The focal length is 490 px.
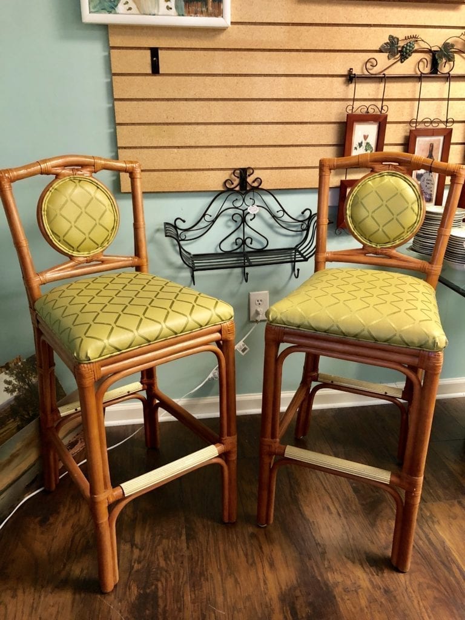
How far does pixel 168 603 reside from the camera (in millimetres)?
1212

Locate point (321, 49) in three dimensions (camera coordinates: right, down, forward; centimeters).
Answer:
(29, -84, 156)

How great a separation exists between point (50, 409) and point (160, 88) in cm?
105

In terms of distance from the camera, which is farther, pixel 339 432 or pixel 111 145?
pixel 339 432

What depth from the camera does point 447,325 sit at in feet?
6.47

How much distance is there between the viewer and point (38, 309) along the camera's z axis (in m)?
1.28

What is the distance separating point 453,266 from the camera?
1.62 m

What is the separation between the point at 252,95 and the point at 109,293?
2.69ft

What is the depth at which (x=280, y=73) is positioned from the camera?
157cm

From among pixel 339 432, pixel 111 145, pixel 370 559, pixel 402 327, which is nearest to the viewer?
pixel 402 327

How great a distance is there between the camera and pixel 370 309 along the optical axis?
46.8 inches

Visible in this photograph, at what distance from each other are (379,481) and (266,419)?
329 millimetres

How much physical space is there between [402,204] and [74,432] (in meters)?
1.32

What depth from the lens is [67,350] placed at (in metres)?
1.11

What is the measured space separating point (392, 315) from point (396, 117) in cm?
86

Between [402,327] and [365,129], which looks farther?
[365,129]

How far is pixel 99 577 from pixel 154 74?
1.45 metres

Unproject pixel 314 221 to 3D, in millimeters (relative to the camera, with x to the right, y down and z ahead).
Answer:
(299, -321, 1769)

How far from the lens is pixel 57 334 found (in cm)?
116

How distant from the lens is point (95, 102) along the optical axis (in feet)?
5.01

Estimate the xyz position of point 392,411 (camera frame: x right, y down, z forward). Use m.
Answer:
(0.66, 0.42, 2.01)

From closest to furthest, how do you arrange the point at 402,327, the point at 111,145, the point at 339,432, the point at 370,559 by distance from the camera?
the point at 402,327, the point at 370,559, the point at 111,145, the point at 339,432

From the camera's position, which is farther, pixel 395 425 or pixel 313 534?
pixel 395 425
